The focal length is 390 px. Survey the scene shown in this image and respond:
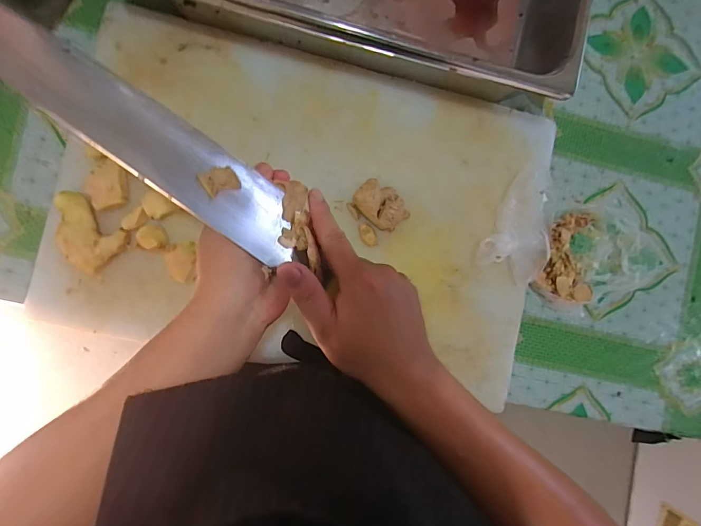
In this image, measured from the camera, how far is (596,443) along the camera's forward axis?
1512 millimetres

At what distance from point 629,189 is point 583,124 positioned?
0.373ft

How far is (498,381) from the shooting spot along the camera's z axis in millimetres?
508

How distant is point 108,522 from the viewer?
0.640 feet

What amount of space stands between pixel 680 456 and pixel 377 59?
60.72 inches

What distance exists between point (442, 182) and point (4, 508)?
49.8cm

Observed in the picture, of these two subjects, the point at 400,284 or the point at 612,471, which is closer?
the point at 400,284

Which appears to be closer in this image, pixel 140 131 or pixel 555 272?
pixel 140 131

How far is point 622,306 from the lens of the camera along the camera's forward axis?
546mm

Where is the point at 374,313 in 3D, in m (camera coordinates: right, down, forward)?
(0.017, 0.035, 0.275)

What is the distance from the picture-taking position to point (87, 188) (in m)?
0.448

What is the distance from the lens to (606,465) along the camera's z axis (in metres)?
1.493

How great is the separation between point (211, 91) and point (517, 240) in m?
0.420

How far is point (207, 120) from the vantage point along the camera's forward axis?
1.580ft

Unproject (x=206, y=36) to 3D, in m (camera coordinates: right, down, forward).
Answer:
(-0.181, -0.285, 0.494)

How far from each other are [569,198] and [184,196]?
51.5 cm

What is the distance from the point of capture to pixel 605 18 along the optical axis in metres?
0.573

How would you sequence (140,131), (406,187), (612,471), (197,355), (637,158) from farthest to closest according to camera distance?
(612,471) → (637,158) → (406,187) → (197,355) → (140,131)

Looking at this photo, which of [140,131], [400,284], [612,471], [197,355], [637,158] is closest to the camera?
[140,131]

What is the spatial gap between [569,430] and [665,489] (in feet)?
1.074

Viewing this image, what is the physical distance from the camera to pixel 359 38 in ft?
1.632

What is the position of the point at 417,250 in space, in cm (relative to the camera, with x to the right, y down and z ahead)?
(8.7, -1.6, 50.4)
